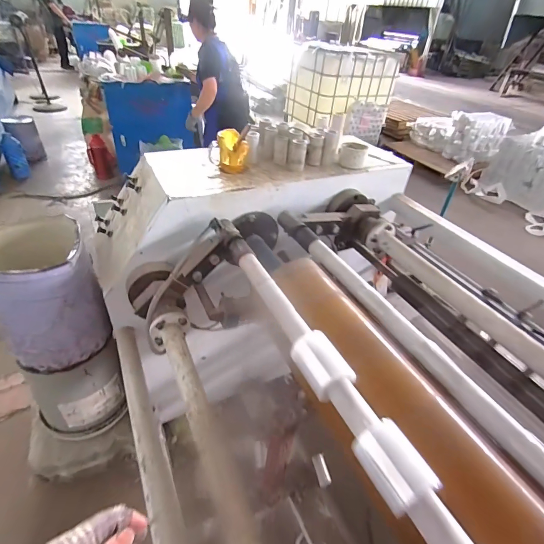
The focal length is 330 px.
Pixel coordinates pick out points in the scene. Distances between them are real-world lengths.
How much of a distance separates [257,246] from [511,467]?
65.4 cm

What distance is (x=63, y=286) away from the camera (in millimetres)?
801

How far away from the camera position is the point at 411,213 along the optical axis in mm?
1069

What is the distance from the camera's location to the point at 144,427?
0.720 metres

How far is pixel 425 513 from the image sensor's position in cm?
37.0

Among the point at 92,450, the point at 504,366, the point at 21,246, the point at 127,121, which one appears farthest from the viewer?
the point at 127,121

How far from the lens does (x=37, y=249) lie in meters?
0.996

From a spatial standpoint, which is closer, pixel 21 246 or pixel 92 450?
pixel 21 246

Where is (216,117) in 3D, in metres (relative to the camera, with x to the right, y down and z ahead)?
(-0.372, -1.037, 2.219)

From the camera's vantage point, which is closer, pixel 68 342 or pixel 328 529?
pixel 68 342

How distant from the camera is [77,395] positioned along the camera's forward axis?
3.394 ft

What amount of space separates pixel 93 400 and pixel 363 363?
92.2cm

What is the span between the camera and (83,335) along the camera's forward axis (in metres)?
0.920

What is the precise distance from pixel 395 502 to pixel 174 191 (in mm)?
737

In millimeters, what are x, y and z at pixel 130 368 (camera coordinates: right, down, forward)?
(-351, 238, 820)

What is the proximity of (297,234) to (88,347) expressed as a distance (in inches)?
26.60

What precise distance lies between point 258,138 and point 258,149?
0.056 metres

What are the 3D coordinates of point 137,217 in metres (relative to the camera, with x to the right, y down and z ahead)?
(-0.354, -0.144, 0.869)

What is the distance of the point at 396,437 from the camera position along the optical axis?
1.395ft

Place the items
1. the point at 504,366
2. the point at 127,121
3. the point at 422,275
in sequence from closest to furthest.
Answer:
the point at 504,366 → the point at 422,275 → the point at 127,121

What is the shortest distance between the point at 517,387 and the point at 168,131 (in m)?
2.534

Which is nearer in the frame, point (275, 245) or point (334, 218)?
point (334, 218)

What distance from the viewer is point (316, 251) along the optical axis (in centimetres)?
77.6
